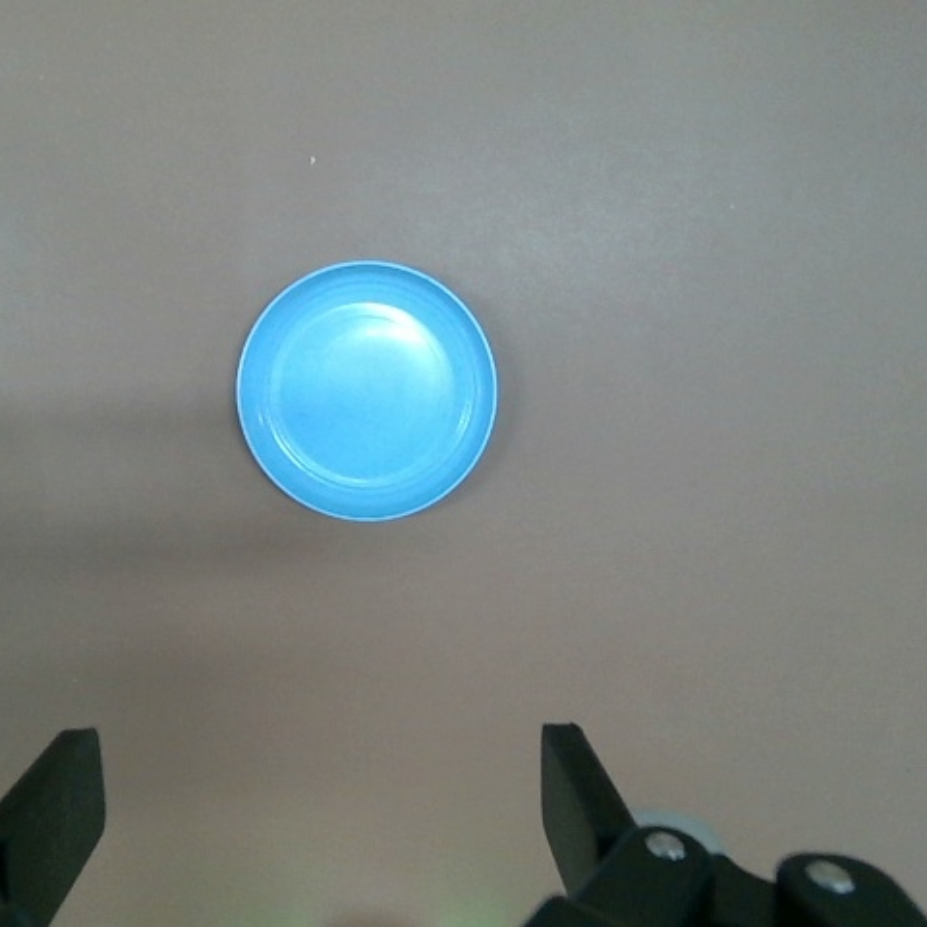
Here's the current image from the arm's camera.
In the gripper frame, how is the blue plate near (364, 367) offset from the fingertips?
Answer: right: 9 mm, up: 87 mm, forward: 426 mm
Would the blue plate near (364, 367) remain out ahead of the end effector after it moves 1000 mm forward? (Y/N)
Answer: N
